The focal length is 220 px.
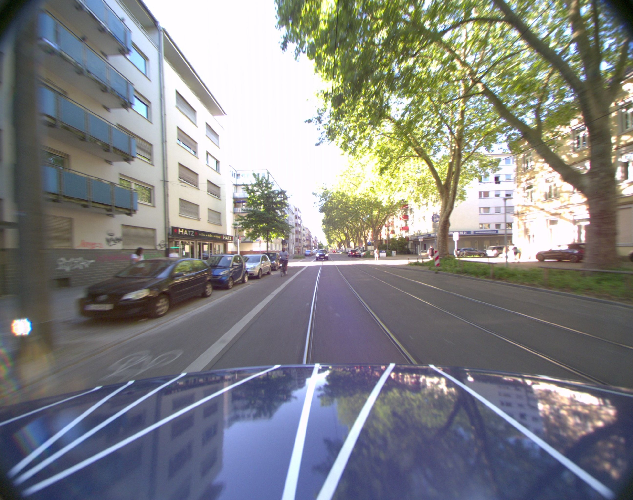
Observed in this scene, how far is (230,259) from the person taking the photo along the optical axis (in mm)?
10403

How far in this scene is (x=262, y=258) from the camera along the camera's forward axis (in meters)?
14.8

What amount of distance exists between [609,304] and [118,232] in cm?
1978

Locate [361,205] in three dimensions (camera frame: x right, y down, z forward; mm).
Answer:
(8201, -8708, 41607)

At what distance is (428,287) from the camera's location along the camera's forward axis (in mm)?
9367

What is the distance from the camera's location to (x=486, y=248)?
38.3m

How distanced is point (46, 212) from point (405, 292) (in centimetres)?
1461

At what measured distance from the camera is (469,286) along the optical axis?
9.61 metres

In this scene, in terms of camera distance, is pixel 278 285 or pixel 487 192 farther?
pixel 487 192

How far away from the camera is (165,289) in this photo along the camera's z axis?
18.9ft

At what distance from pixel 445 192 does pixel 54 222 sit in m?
24.5

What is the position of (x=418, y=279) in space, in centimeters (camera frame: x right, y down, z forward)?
(554, 148, 1218)

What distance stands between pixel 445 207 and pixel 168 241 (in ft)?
72.4

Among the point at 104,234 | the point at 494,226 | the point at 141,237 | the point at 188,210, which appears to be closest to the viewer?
the point at 104,234

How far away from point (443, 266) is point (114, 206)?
67.9 feet

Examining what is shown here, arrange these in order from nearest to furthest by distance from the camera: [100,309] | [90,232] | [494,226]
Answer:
1. [100,309]
2. [90,232]
3. [494,226]

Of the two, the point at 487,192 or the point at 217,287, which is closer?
the point at 217,287

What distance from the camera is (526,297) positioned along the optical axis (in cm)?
758

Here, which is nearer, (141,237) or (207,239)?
(141,237)

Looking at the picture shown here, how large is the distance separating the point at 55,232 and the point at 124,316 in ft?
27.6

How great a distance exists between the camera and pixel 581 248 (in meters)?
8.63

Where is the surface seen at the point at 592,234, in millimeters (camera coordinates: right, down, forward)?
(10233, -655, 8282)

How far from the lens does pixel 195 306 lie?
284 inches
